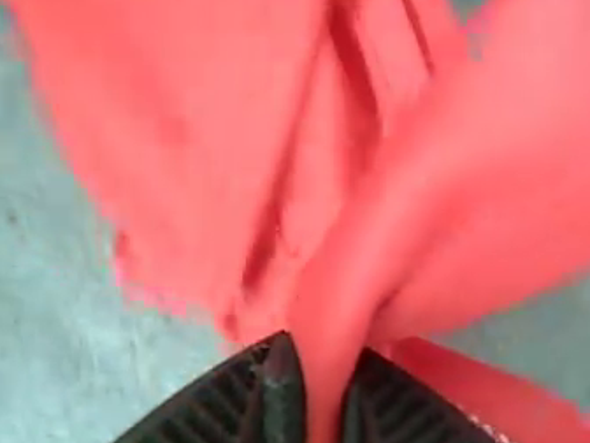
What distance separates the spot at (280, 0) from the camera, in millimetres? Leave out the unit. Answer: 183
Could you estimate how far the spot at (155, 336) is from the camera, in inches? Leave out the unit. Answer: 8.9
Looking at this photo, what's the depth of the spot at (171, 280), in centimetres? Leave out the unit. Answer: 21.4
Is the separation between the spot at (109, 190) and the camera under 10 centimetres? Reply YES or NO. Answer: NO
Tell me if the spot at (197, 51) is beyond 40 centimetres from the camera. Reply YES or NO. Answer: NO
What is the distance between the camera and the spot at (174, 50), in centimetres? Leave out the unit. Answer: 18.6
